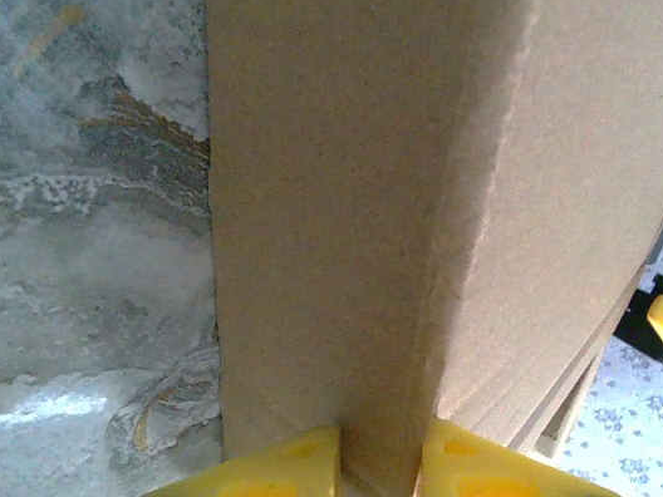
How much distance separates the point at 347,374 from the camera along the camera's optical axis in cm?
8.5

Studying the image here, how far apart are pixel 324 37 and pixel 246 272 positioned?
0.153ft

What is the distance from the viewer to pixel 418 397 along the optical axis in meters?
0.076

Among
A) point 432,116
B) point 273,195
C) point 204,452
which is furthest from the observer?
point 204,452

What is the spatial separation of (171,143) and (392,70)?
43 mm

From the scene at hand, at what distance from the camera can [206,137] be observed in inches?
3.61

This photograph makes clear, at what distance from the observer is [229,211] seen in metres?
0.093

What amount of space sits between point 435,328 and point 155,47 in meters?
0.060

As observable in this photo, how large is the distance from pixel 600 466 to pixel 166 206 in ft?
3.039

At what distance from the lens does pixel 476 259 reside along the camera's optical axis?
0.070 meters

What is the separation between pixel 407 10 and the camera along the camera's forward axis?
2.27 inches

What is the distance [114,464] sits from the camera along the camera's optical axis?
0.101 m

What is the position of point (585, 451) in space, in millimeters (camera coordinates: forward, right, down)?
(801, 437, 348)

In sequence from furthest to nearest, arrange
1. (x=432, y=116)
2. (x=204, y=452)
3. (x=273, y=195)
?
(x=204, y=452) → (x=273, y=195) → (x=432, y=116)

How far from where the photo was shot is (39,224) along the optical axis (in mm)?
74

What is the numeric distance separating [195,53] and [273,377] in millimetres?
62

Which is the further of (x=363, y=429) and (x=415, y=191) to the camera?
(x=363, y=429)

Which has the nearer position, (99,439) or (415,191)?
(415,191)

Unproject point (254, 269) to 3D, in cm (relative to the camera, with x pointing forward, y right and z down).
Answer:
(9.4, -1.4, 0.4)

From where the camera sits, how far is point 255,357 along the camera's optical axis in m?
0.103

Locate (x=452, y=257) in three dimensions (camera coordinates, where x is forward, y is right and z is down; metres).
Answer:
(0.066, 0.017, 0.001)

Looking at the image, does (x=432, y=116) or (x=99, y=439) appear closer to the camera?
(x=432, y=116)
